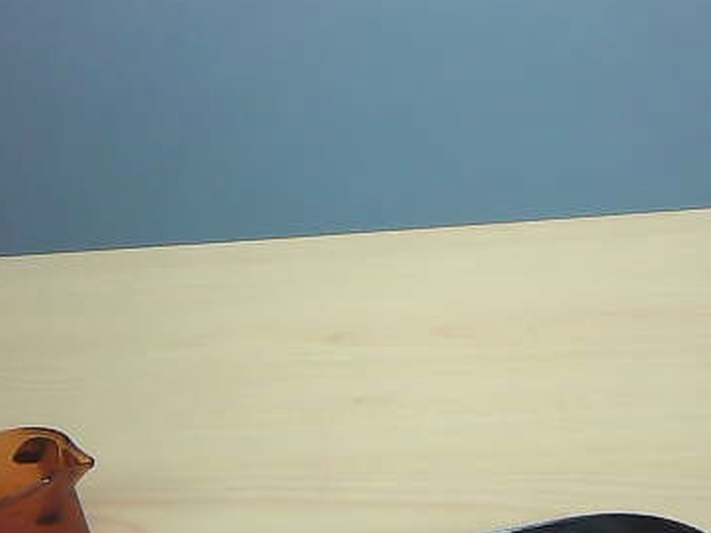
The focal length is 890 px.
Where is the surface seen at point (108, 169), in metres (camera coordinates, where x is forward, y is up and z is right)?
(1.974, 0.203, -0.520)

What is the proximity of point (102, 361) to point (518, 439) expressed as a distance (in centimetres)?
28.9

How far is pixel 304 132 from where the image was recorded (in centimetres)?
186.6

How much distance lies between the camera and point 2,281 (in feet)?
2.480

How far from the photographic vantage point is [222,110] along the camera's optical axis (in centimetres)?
187.9

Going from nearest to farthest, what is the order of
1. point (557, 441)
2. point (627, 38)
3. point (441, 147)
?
point (557, 441) → point (627, 38) → point (441, 147)

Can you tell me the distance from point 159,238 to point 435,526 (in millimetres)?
1700

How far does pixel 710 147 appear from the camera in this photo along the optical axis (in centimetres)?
176.5

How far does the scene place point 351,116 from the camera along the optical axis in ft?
6.030

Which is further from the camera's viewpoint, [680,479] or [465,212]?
[465,212]

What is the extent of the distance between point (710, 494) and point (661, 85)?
4.896 feet

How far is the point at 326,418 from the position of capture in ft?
1.602

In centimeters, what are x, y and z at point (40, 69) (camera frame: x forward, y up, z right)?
(191.6, 39.5, -63.3)

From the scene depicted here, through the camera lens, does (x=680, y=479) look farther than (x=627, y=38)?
No

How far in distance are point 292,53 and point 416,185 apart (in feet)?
1.165

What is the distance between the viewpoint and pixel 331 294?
2.105 ft

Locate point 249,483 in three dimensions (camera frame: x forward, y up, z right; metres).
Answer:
(0.441, -0.107, -0.052)

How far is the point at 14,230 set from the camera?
2.073 meters

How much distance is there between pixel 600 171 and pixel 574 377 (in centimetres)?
139.5

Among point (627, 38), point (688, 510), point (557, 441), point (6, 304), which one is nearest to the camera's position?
point (688, 510)

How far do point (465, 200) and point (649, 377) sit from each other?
4.617ft

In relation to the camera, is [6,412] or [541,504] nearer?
[541,504]

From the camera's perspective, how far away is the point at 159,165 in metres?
1.949
